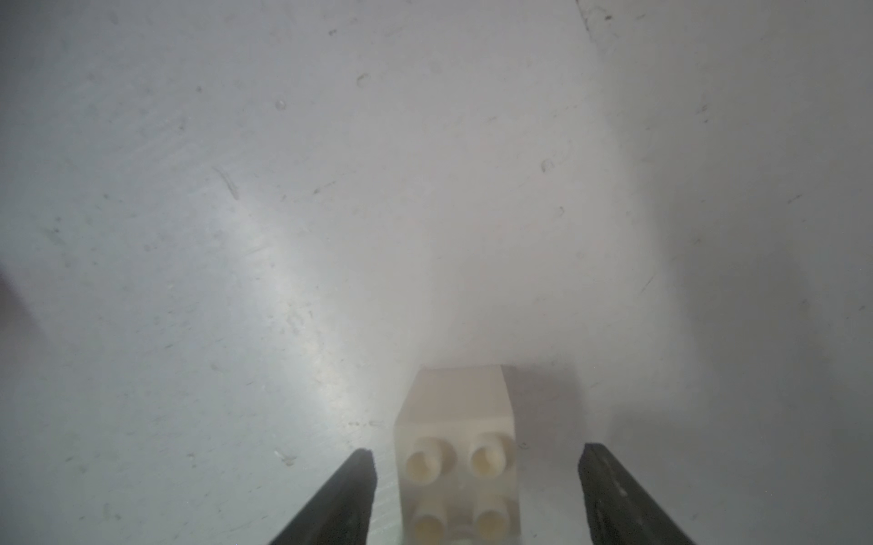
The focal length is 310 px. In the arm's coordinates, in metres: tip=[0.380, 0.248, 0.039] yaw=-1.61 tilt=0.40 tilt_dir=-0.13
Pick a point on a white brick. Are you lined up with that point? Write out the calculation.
White brick: pixel (458, 461)
Where the gripper would land: (460, 455)
Offset right in the picture ≈ -0.001 m
Offset up in the picture ≈ 0.007 m
Picture right, in the arm's axes = (cos(yaw), sin(yaw)) = (cos(-1.61), sin(-1.61)) = (-0.039, -0.999)
Picture up, in the arm's axes = (-sin(yaw), cos(yaw)) = (0.999, -0.039)
Move = offset right · picture right + offset up · picture up = -0.001 · (-0.039, -0.999) + 0.007 · (0.999, -0.039) = (0.007, 0.001) m
New position = tip + move = (0.380, 0.248) + (0.007, 0.001) = (0.387, 0.249) m
Distance to move = √(0.007² + 0.001²) = 0.007 m
Lined up (within 0.02 m)? 0.007 < 0.02, so yes
